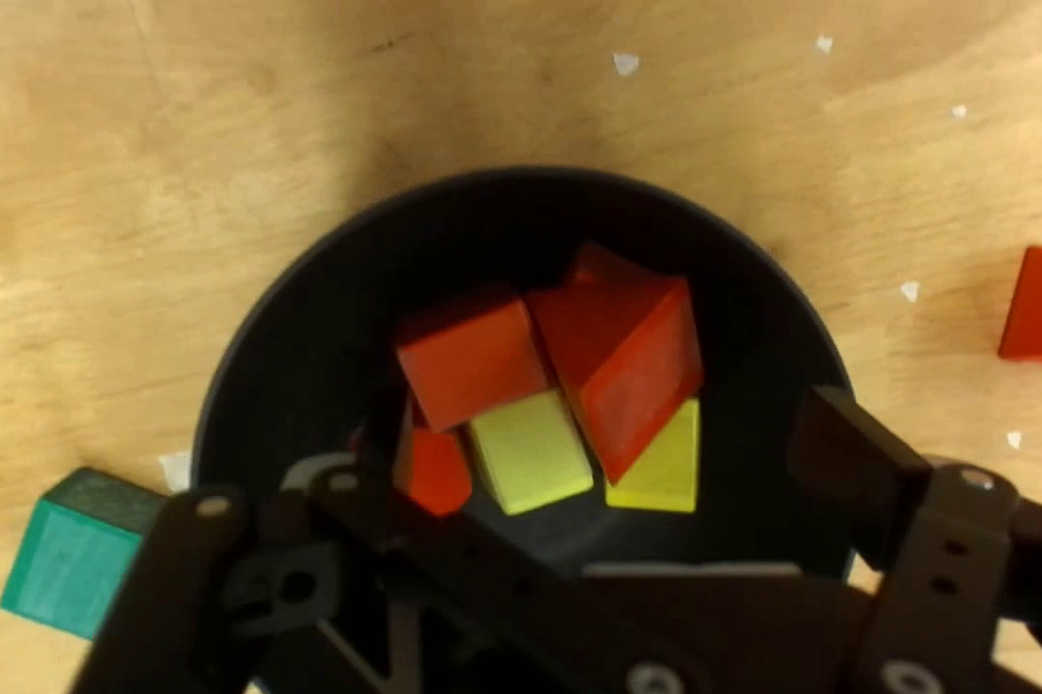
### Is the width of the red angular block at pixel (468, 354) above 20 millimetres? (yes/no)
yes

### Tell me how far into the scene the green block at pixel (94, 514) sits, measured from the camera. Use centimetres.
Close to 21.7 centimetres.

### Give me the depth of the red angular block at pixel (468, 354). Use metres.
Somewhere near 0.189 metres.

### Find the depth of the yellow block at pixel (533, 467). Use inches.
It's 8.1 inches away.

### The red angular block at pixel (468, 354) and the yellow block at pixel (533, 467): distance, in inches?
1.6 inches or so.

